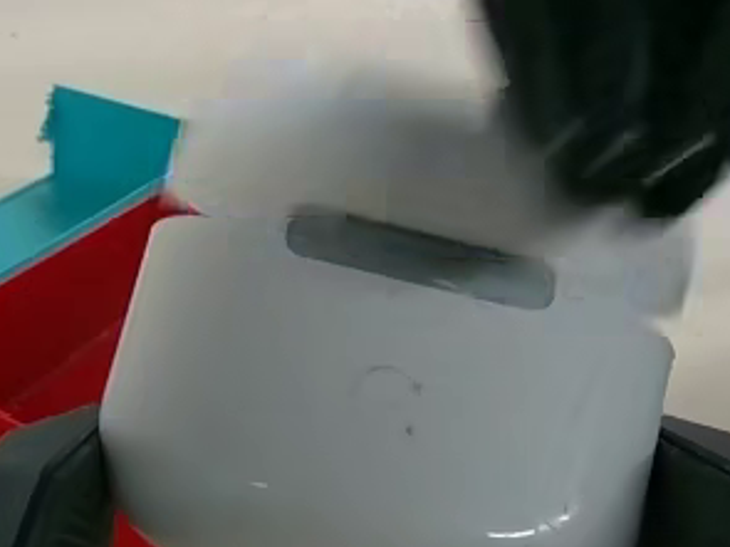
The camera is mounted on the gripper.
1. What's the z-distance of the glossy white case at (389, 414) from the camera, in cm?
8.7 centimeters
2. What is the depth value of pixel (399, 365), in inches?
3.5 inches
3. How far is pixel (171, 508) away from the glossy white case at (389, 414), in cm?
2.2 centimeters
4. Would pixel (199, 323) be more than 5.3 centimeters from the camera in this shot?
Yes
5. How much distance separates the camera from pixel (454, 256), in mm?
91 millimeters
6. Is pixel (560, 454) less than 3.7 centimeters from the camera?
No
